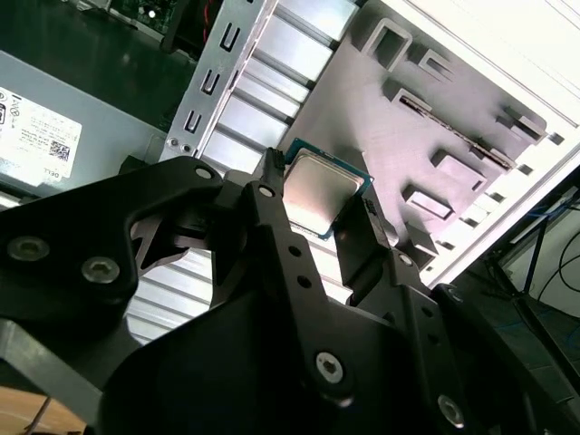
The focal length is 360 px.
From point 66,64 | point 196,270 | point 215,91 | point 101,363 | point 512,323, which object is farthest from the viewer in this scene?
point 512,323

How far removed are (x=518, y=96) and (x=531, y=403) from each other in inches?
13.30

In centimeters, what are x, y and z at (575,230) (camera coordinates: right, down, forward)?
(104.6, 5.6, 129.4)

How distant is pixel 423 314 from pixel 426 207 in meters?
0.321

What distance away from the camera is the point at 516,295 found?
3.849 ft

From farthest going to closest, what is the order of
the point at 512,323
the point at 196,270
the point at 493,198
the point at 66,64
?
1. the point at 512,323
2. the point at 196,270
3. the point at 493,198
4. the point at 66,64

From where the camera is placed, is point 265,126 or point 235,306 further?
point 265,126

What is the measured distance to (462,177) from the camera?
368mm

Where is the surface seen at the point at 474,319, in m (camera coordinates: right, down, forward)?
(0.055, 0.031, 0.106)

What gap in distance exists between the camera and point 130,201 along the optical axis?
0.085 meters

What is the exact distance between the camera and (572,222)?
4.173 feet

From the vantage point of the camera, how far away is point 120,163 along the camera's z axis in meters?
0.206

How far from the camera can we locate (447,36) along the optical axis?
12.05 inches

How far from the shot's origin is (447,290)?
11.7 cm

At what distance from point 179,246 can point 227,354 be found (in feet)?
0.158

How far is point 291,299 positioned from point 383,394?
26mm

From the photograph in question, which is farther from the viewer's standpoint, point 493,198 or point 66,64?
point 493,198

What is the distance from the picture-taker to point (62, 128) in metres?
0.194

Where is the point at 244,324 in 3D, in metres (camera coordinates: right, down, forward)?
(-0.009, 0.022, 0.072)

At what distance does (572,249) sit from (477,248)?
124.2 cm

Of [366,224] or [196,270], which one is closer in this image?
[366,224]

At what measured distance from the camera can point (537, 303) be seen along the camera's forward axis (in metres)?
1.573

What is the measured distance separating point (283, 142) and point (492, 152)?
201 mm
